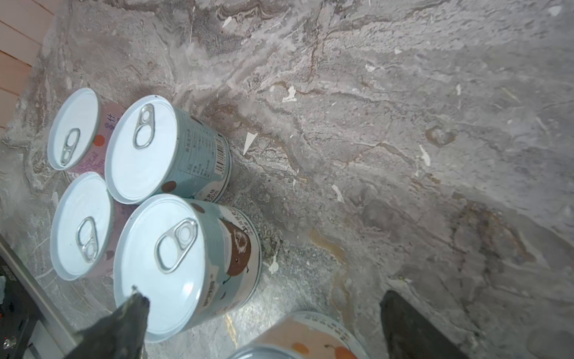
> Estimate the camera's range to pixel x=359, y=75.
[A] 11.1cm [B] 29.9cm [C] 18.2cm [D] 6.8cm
C
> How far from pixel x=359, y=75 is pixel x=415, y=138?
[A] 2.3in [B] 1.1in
A
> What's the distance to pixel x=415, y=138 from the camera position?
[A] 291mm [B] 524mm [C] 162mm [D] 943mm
C
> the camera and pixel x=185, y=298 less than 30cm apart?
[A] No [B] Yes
B
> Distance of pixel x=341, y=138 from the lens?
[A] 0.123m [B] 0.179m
B
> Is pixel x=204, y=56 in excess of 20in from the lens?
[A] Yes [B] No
B
